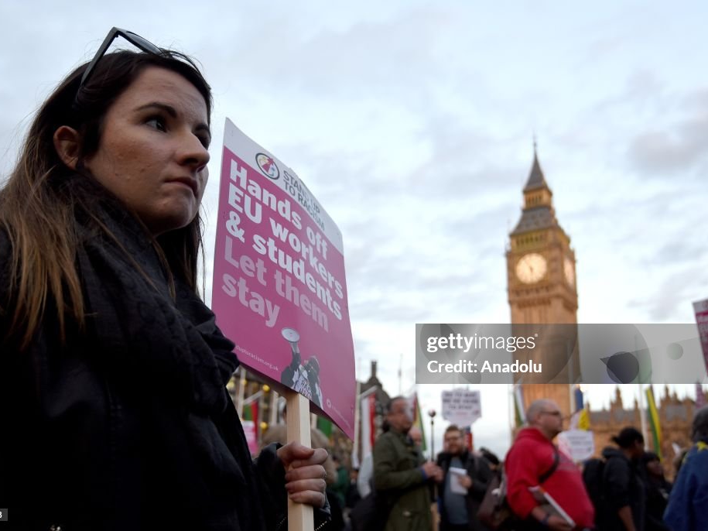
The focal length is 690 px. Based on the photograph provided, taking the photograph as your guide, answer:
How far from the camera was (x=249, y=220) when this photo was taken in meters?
1.96

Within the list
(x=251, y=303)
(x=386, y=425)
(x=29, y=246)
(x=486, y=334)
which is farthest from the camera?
(x=386, y=425)

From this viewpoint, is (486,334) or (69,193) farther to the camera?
(486,334)

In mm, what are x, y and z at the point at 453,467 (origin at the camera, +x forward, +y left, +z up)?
(6939, -1002, -2033)

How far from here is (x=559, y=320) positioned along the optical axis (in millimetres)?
67228

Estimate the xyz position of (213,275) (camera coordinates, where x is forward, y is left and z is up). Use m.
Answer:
(1.78, 0.36, -0.03)

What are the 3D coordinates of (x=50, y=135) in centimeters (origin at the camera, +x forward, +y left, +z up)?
(152, 68, 29)

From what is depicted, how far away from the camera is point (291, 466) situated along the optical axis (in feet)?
5.59

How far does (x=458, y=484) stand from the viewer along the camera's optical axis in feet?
22.2

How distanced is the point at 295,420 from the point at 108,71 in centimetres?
97

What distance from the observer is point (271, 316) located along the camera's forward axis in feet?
6.28

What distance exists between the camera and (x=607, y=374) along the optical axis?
15.5 ft

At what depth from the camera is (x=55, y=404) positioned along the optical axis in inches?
41.0

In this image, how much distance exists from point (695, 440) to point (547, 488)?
4.30ft

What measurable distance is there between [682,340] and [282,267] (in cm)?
583

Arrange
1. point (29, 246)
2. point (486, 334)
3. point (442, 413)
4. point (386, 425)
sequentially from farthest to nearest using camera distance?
point (442, 413) → point (386, 425) → point (486, 334) → point (29, 246)

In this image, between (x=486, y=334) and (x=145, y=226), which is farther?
(x=486, y=334)

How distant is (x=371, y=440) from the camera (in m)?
15.0

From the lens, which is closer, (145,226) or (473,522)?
(145,226)

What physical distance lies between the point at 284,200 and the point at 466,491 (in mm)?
5372

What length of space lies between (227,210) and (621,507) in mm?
5613

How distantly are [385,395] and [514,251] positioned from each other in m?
27.2

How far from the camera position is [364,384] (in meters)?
61.9
